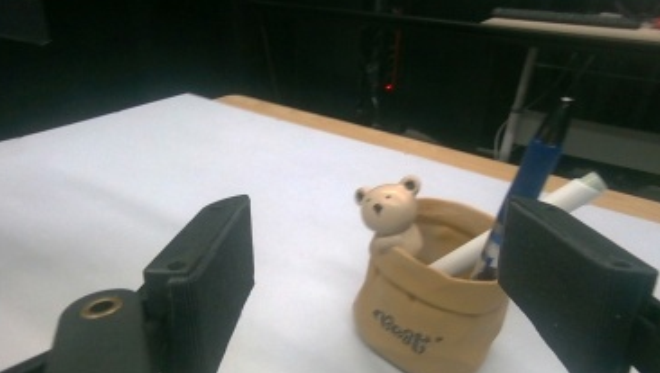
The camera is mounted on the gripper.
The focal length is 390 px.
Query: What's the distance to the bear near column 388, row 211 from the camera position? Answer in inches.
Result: The bear near column 388, row 211 sits about 7.2 in away.
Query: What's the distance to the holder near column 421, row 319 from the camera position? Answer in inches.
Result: The holder near column 421, row 319 sits about 7.4 in away.
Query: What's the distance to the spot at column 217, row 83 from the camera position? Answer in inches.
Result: The spot at column 217, row 83 sits about 57.8 in away.
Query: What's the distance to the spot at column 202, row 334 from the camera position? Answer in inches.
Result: The spot at column 202, row 334 sits about 2.6 in away.
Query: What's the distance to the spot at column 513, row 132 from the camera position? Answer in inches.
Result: The spot at column 513, row 132 sits about 64.7 in away.
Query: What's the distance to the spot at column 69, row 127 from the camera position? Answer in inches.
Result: The spot at column 69, row 127 sits about 19.9 in away.
